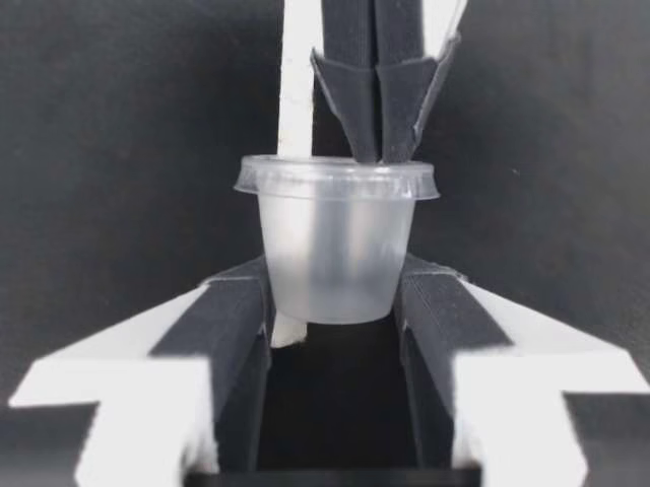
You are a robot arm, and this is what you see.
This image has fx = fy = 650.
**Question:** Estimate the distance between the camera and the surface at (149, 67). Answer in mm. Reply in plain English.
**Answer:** 166 mm.

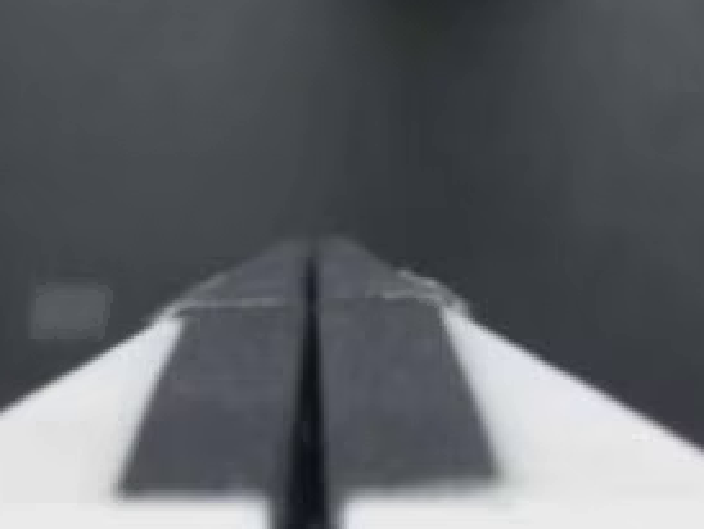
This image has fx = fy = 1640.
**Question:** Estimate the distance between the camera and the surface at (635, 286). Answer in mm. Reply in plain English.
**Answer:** 469 mm.

